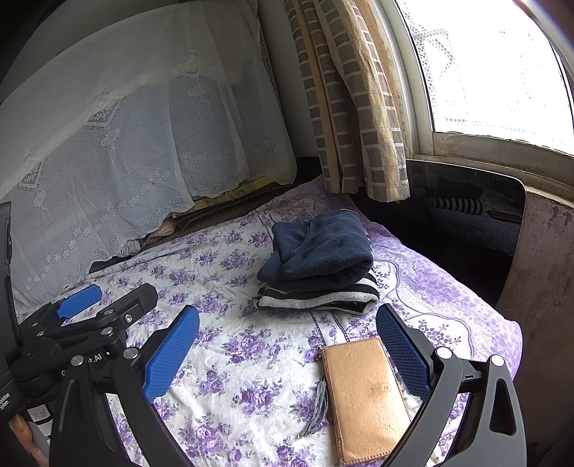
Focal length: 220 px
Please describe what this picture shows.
A black gripper with blue pads on its jaws is positioned above a surface covered with a purple floral cloth, on which a flat tan item with a tassel beside it and a stack of folded dark and striped fabric rest near curtains and a window.
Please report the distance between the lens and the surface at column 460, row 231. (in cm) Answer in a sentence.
The distance between the lens and the surface at column 460, row 231 is 51.9 centimeters.
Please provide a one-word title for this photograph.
Fabrics
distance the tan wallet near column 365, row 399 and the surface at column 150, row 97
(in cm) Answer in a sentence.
The segment joining the tan wallet near column 365, row 399 and the surface at column 150, row 97 has a length of 100.3 centimeters.
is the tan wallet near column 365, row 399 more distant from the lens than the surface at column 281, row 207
no
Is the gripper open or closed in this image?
The gripper is open.
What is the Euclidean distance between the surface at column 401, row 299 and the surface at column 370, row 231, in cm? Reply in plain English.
Straight-line distance, the surface at column 401, row 299 to the surface at column 370, row 231: 23.8 centimeters.
